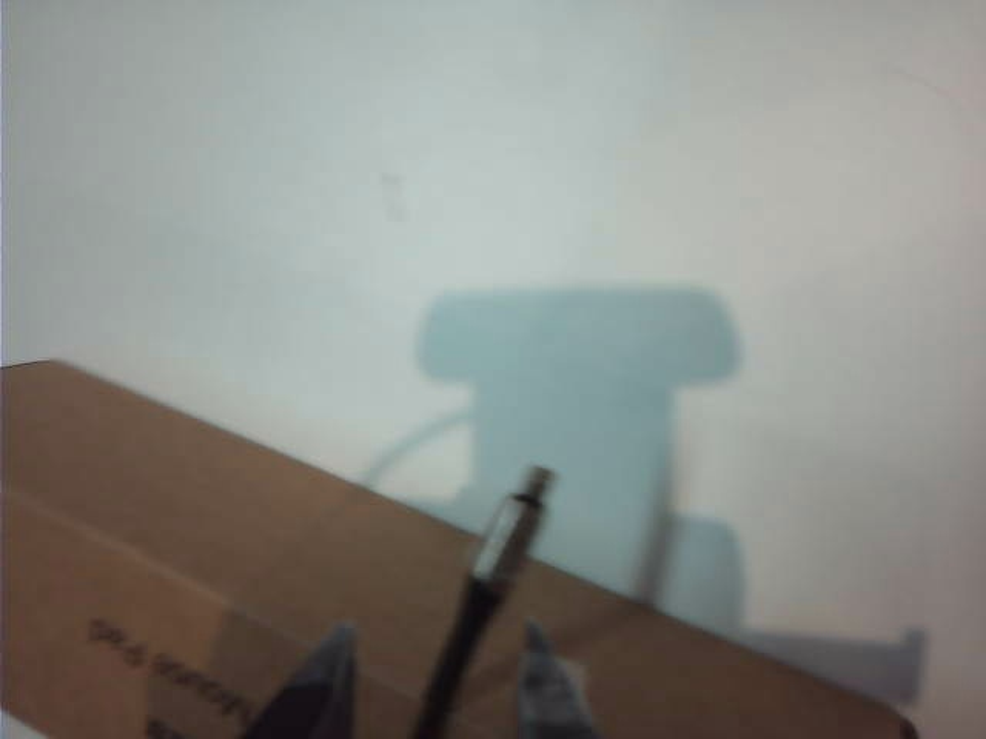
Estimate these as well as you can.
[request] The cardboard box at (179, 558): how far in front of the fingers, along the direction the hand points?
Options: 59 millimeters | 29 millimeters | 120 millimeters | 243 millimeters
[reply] 59 millimeters
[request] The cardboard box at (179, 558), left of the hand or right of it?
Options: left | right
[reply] left
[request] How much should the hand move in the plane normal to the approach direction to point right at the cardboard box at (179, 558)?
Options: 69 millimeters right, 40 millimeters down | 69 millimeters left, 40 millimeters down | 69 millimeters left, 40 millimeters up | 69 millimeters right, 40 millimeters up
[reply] 69 millimeters left, 40 millimeters down
